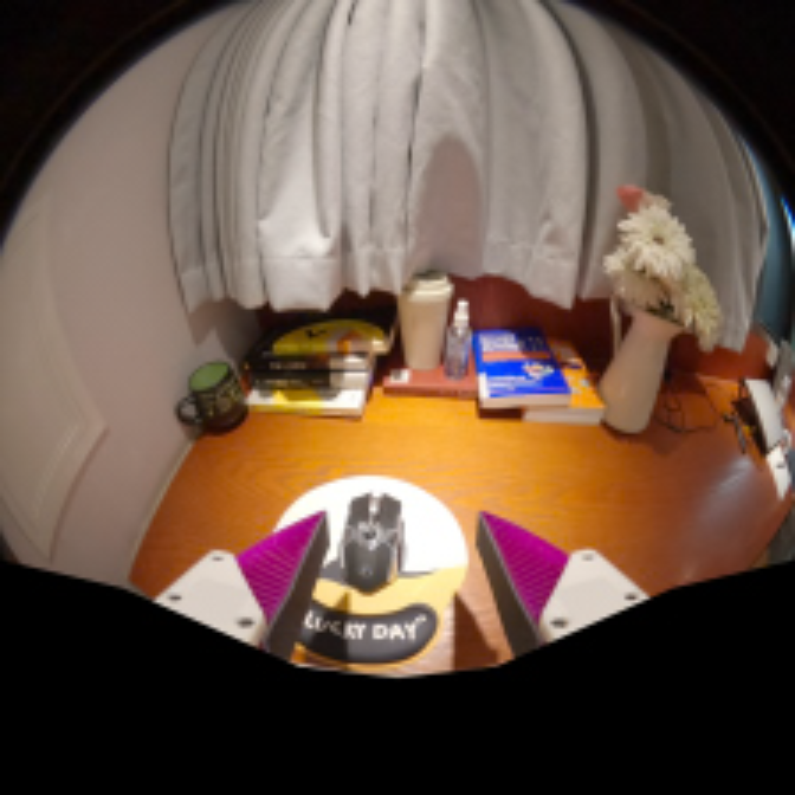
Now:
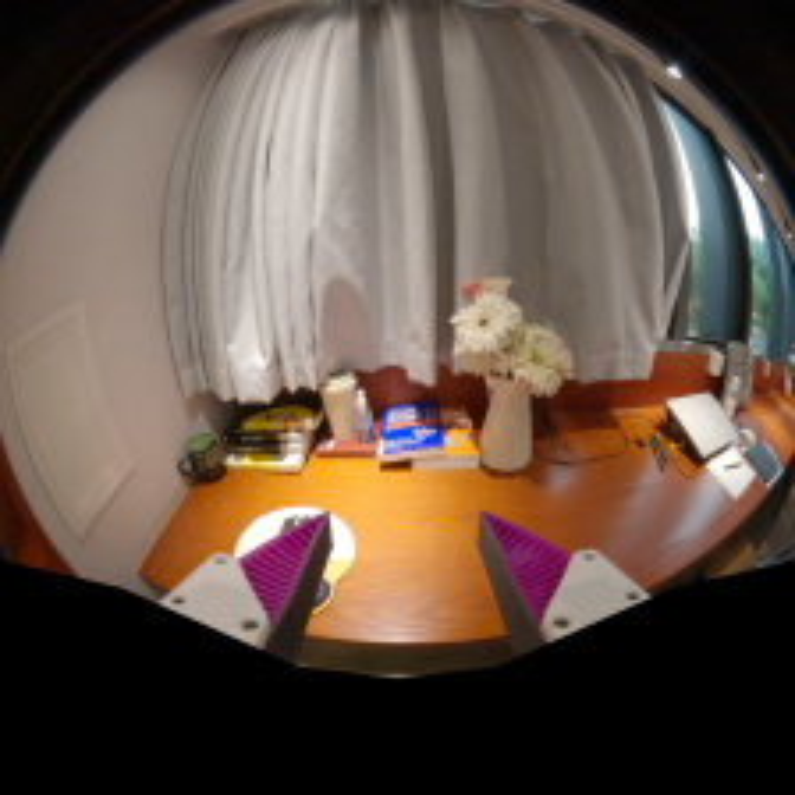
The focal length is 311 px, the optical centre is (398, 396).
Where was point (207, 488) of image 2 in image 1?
[219, 441]
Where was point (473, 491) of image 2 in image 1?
[597, 456]
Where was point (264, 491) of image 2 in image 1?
[307, 446]
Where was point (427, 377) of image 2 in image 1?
[564, 295]
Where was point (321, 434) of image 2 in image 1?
[389, 362]
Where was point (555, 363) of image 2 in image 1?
[717, 316]
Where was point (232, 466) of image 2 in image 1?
[256, 407]
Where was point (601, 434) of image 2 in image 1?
[695, 401]
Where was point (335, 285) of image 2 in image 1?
[448, 145]
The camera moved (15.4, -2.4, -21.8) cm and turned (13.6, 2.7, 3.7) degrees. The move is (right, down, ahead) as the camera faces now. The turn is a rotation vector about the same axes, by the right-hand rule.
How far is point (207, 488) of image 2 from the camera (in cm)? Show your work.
Same point in image 1: (219, 441)
Lens distortion: too large to triangulate
Depth by eye ≈ 63.6 cm
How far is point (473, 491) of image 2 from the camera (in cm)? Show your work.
Same point in image 1: (597, 456)
Lens distortion: too large to triangulate
Depth by eye ≈ 60.5 cm
